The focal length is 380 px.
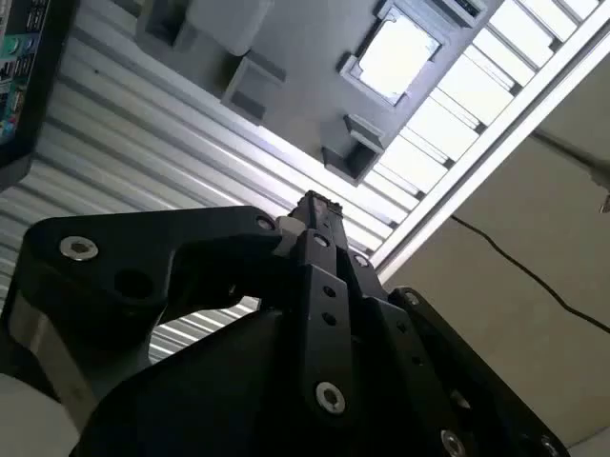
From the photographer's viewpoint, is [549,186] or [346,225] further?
[549,186]

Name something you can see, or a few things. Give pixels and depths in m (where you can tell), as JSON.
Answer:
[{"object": "black cable", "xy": [531, 274]}, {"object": "chip", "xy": [399, 59], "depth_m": 0.281}]

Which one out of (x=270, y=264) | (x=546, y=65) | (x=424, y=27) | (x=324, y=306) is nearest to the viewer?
(x=324, y=306)

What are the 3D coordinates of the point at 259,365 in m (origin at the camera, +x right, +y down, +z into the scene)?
(-0.008, 0.026, 0.072)

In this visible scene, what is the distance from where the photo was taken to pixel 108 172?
1.140 ft

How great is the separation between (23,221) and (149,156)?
0.155 m

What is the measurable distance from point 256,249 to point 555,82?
1.083ft

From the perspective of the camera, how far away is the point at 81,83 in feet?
1.002

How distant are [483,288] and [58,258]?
164.5 centimetres

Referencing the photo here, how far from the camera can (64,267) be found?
0.216ft

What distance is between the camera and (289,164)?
349 millimetres

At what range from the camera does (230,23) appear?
0.159 metres

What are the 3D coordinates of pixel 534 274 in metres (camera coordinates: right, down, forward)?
(0.893, 0.182, 1.452)

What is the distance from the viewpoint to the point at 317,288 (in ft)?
0.303

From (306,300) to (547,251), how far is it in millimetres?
1602

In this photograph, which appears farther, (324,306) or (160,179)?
(160,179)

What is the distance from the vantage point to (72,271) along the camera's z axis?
0.066 meters

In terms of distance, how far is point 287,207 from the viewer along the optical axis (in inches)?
14.60
